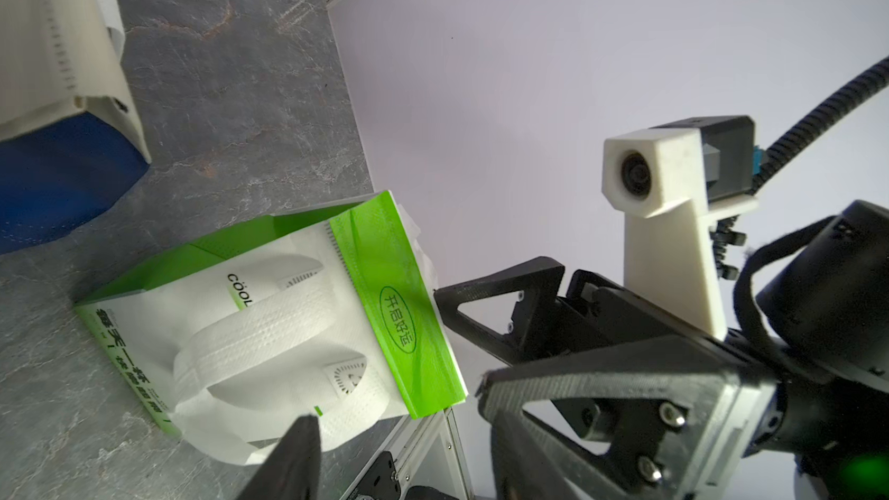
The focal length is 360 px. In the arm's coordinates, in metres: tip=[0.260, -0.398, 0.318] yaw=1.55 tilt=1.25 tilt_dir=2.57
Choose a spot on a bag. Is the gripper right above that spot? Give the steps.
Bag: pixel (280, 322)
Where the gripper would land: (21, 432)
Gap right in the image ~ 0.026 m
Gap up in the image ~ 0.046 m
Image right, in the arm's axes = (cos(yaw), sin(yaw)) = (cos(1.55), sin(1.55)) = (0.021, 1.000)
Image up, in the arm's axes = (-sin(yaw), cos(yaw)) = (-1.000, 0.021)
Move = gap right * image right + gap up * image up = 0.026 * (0.021, 1.000) + 0.046 * (-1.000, 0.021) = (-0.045, 0.027) m
Goal = tip + move = (0.260, -0.398) + (-0.045, 0.027) = (0.215, -0.371) m
Distance to move = sqrt((-0.045)**2 + 0.027**2) = 0.052 m
Lined up (within 0.02 m)? 0.052 >= 0.02, so no
